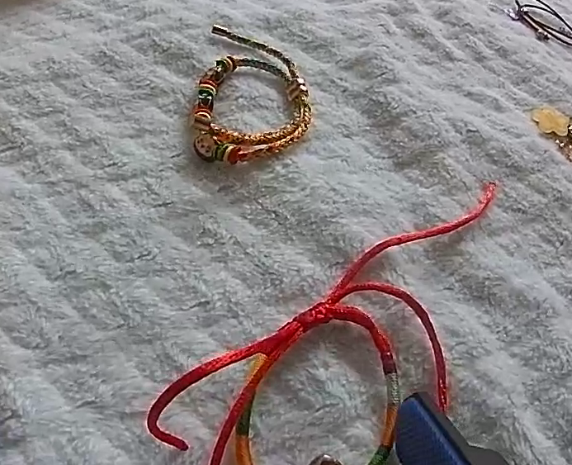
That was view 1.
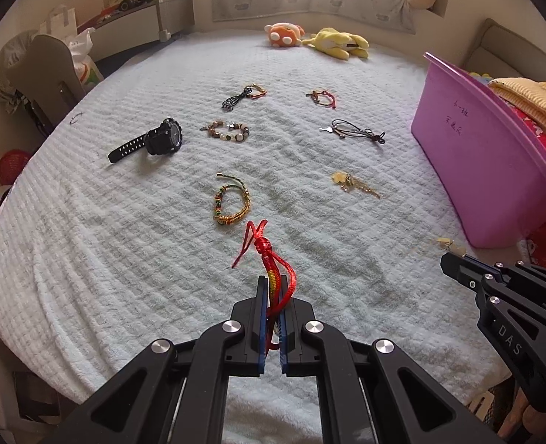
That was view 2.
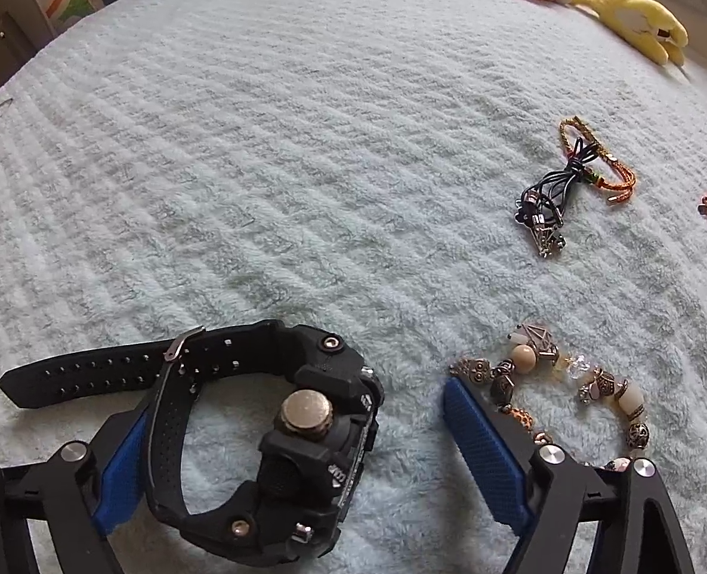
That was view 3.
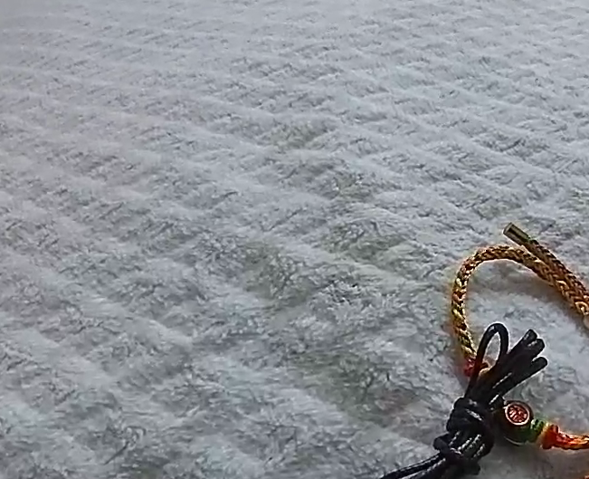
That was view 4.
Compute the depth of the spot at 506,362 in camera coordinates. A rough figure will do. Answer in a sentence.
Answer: The spot at 506,362 has a depth from the camera of 112 millimeters.
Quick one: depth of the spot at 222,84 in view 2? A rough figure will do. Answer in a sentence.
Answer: The range from the camera to the spot at 222,84 in view 2 is 454 millimeters.
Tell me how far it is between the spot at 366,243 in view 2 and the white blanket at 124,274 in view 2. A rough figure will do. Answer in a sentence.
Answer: The Euclidean distance from the spot at 366,243 in view 2 to the white blanket at 124,274 in view 2 measures 277 millimeters.
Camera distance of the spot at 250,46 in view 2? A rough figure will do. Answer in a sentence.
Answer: The spot at 250,46 in view 2 sits 674 millimeters from the camera.
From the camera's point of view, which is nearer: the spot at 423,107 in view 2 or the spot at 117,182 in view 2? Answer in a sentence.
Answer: Of the spot at 423,107 in view 2 and the spot at 117,182 in view 2, the one in front from the camera's view is the spot at 117,182 in view 2.
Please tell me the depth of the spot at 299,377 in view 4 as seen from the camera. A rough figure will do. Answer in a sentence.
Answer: The spot at 299,377 in view 4 is at a depth of 124 millimeters.
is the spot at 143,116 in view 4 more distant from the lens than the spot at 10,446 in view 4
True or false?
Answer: true
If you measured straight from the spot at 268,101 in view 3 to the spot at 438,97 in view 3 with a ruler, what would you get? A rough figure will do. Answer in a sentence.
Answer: Going straight from the spot at 268,101 in view 3 to the spot at 438,97 in view 3 covers 101 millimeters.
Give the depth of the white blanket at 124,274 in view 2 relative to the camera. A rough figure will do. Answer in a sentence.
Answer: The depth of the white blanket at 124,274 in view 2 is 210 millimeters.
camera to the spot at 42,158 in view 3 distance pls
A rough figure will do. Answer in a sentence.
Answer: The spot at 42,158 in view 3 sits 168 millimeters from the camera.
